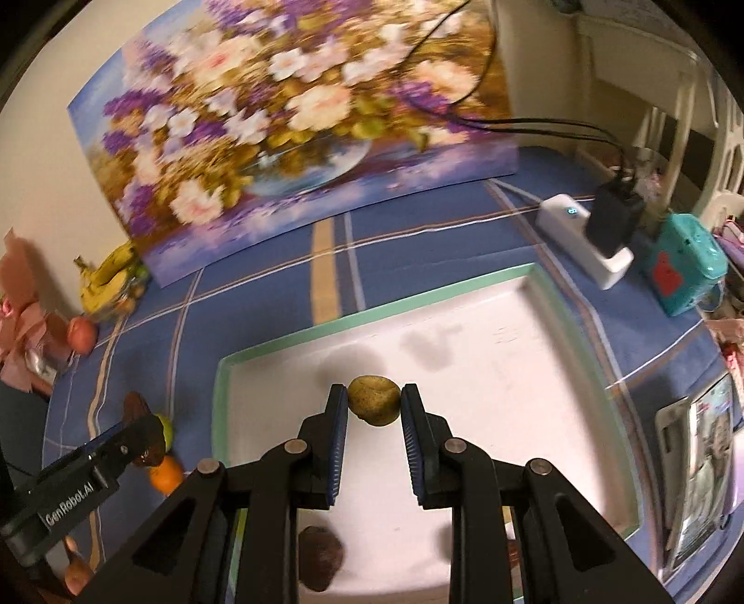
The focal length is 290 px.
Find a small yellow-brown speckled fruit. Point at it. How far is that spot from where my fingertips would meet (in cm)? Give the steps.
Where the fingertips would meet: pixel (373, 397), depth ≈ 12.9 cm
Small yellow-brown speckled fruit: pixel (373, 395), depth ≈ 12.4 cm
Ahead = object depth - fingertip depth = 12.4 - 12.9 = -0.5 cm
Right of the fingertips ≈ 0.0 cm
Down from the fingertips ≈ -0.3 cm
Total distance = √(ahead² + right² + down²) = √((-0.5)² + 0.0² + (-0.3)²) = 0.6 cm
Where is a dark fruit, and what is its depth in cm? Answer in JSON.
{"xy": [319, 548], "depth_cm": 13.4}
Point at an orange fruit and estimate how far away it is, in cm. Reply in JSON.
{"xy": [166, 476], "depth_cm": 18.5}
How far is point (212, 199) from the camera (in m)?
0.31
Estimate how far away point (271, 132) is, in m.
0.27
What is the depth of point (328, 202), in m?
0.34
